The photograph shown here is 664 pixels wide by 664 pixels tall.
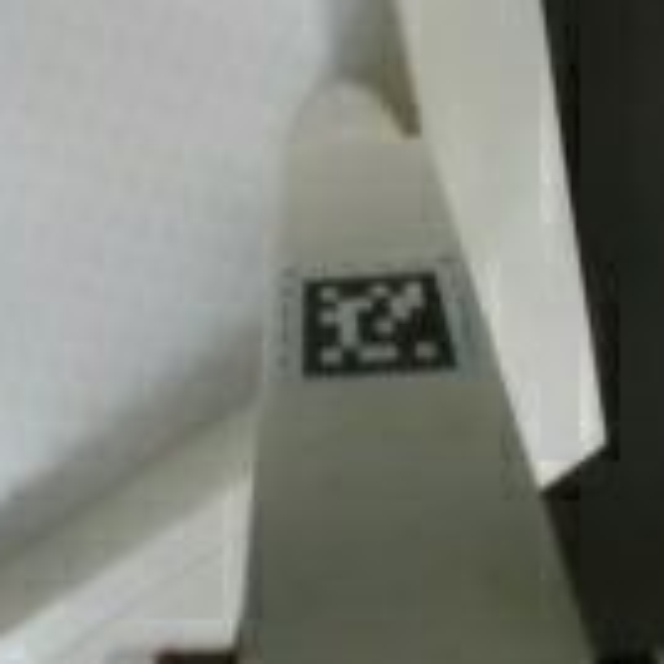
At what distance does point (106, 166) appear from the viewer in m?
0.187

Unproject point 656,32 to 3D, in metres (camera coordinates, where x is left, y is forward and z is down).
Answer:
(-0.079, 0.189, -0.041)

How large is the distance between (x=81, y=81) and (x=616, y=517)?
153 millimetres

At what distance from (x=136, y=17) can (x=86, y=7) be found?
0.43 inches

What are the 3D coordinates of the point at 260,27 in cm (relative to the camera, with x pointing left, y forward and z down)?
(1.7, 18.3, -4.0)

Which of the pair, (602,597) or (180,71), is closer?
(180,71)

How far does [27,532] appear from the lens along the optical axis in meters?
0.204

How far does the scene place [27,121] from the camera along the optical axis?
0.184 meters

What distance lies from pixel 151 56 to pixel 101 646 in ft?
0.255

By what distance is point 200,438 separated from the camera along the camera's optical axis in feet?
0.635

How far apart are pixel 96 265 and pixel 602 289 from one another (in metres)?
0.128

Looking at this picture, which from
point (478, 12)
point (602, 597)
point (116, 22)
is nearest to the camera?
point (478, 12)

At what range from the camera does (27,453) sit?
200 mm

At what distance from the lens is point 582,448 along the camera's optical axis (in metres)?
0.181

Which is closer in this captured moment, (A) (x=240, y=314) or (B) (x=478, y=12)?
(B) (x=478, y=12)

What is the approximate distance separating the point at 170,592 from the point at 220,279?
0.143 ft

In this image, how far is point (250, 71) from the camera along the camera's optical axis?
0.185 m

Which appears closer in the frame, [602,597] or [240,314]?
[240,314]

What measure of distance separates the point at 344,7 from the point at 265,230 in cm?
3.6

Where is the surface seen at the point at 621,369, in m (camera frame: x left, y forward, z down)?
(-0.077, 0.206, 0.006)

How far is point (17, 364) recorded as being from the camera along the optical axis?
0.196 m

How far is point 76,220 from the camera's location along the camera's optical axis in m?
0.189

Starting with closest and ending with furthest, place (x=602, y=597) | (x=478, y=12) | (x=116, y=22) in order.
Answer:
(x=478, y=12) → (x=116, y=22) → (x=602, y=597)
